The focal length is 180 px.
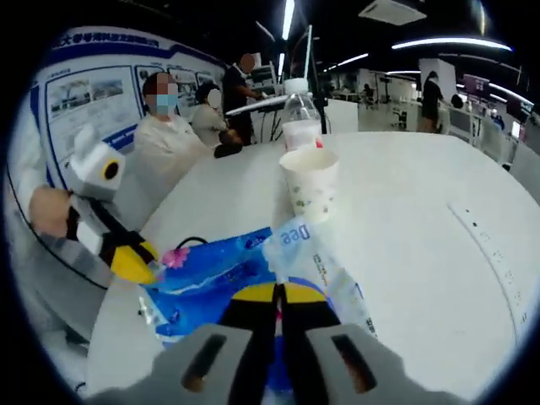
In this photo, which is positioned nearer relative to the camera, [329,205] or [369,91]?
[329,205]

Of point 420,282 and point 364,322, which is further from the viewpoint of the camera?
point 420,282

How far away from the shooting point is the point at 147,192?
63.9cm

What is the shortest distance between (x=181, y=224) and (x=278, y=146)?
374 mm

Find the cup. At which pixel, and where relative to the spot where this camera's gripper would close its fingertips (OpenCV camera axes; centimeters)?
(310,184), offset (2.3, -7.8, 6.0)

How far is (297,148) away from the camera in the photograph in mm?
232

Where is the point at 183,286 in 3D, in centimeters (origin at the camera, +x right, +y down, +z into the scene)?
(-9.0, 7.7, 13.8)

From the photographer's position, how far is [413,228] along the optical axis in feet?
0.60

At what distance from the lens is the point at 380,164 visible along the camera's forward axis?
0.34 m

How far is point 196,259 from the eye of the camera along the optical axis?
161 millimetres

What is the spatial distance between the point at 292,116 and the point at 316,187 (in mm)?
106

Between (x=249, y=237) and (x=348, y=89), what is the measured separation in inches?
223.42

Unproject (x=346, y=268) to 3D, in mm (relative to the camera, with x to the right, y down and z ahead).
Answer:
(70, 65, 164)

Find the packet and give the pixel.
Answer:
(219, 278)

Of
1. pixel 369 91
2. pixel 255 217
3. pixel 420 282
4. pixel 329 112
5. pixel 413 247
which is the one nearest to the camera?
pixel 420 282

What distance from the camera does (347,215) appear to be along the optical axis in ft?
0.75

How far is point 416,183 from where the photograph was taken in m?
0.26

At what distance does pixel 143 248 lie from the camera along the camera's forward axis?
15.9cm

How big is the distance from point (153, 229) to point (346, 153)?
46.3 centimetres
